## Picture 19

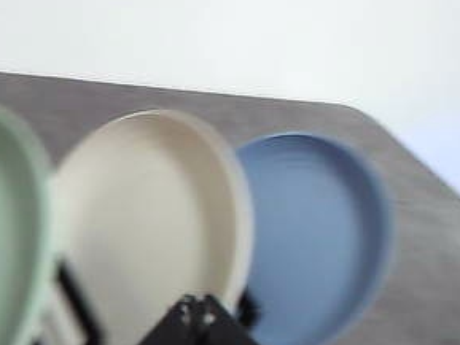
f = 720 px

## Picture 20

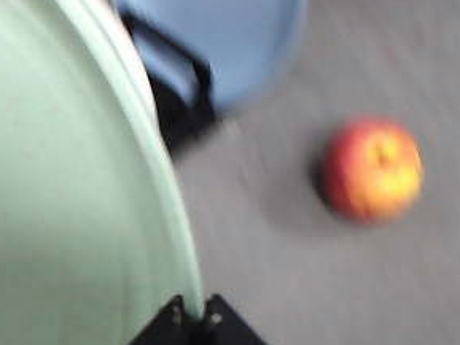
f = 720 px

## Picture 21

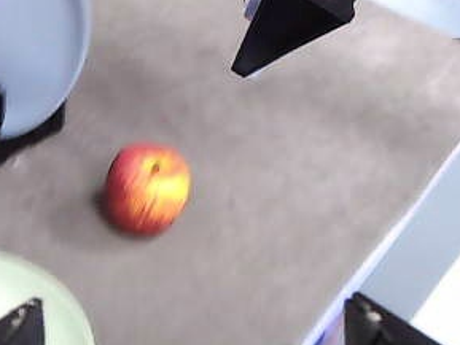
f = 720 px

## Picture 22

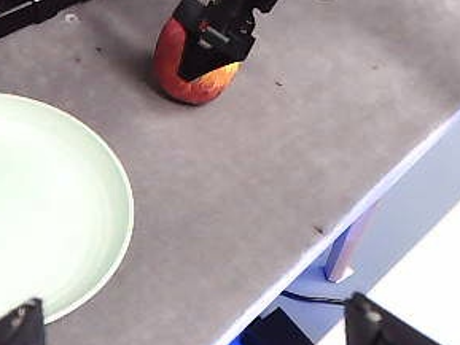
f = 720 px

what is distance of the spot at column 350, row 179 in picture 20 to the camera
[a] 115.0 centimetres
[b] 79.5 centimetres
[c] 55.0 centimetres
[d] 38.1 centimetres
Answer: [c] 55.0 centimetres
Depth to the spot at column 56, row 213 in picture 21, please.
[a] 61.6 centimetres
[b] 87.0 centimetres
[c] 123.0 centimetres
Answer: [a] 61.6 centimetres
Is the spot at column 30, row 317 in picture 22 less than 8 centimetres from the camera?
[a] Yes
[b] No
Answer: [b] No
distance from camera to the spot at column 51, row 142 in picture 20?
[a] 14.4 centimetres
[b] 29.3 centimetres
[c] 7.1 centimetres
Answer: [a] 14.4 centimetres
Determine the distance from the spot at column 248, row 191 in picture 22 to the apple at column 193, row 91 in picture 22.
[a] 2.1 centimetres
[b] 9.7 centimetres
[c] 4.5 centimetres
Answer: [b] 9.7 centimetres
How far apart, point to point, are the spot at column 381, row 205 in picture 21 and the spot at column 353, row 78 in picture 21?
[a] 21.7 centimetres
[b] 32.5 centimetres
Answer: [a] 21.7 centimetres
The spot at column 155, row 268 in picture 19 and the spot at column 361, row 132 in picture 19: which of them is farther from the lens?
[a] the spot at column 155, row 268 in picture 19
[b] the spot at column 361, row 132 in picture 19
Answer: [b] the spot at column 361, row 132 in picture 19
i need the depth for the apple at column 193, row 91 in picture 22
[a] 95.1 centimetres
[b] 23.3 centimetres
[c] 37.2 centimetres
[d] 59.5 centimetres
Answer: [d] 59.5 centimetres
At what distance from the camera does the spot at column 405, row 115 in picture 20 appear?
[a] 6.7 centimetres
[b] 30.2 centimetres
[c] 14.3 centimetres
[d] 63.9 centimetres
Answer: [d] 63.9 centimetres
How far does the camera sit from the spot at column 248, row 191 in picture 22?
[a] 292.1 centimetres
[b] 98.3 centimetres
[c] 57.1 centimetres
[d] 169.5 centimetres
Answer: [c] 57.1 centimetres
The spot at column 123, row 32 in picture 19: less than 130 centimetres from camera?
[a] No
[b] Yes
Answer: [b] Yes
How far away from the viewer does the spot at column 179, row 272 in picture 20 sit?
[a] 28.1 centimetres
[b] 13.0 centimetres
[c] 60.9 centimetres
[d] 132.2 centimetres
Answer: [b] 13.0 centimetres
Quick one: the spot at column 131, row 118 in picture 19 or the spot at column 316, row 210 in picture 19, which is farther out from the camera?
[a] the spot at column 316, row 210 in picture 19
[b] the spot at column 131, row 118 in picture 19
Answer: [a] the spot at column 316, row 210 in picture 19
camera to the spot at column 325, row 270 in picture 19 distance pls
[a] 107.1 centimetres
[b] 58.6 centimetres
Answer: [b] 58.6 centimetres
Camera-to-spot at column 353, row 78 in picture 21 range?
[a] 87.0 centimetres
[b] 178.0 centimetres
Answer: [a] 87.0 centimetres
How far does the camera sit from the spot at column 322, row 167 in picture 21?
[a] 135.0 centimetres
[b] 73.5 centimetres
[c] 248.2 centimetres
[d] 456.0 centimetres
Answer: [b] 73.5 centimetres
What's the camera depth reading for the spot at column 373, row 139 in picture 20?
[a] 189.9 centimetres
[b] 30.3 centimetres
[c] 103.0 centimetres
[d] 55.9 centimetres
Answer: [d] 55.9 centimetres
